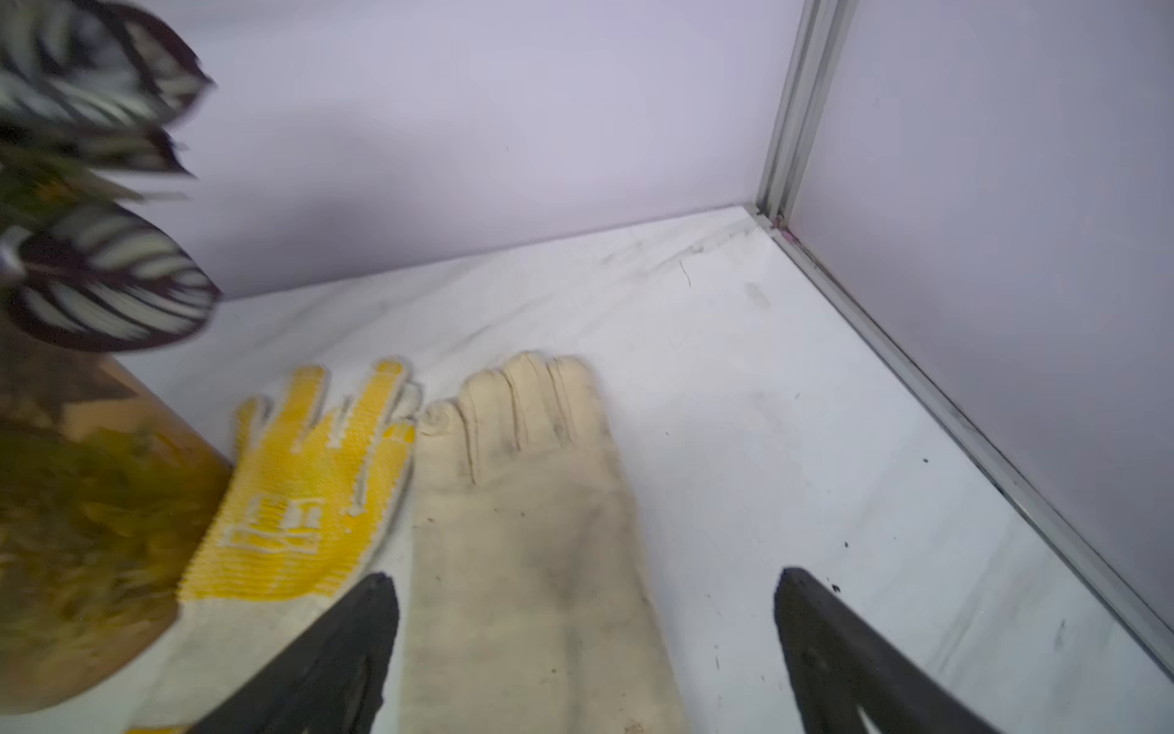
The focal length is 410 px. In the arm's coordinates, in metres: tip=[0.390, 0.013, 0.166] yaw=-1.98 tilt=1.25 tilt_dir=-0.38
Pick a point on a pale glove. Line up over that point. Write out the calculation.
Pale glove: pixel (526, 541)
Spot straight below the gripper: (602, 693)
Offset right in the picture: about -0.040 m
Offset up in the picture: about 0.064 m
Picture right, in the arm's axes = (cos(yaw), sin(yaw)) = (cos(-1.98), sin(-1.98)) = (-0.398, -0.917)
Picture up, in the arm's axes = (-sin(yaw), cos(yaw)) = (0.917, -0.398)
Move = offset right * picture right + offset up * picture up = -0.040 * (-0.398, -0.917) + 0.064 * (0.917, -0.398) = (0.075, 0.011) m
New position = tip + move = (0.390, 0.013) + (0.075, 0.011) = (0.465, 0.024) m
Length of the move = sqrt(0.075^2 + 0.011^2) = 0.076 m
Already lined up (within 0.02 m)? 0.076 >= 0.02, so no
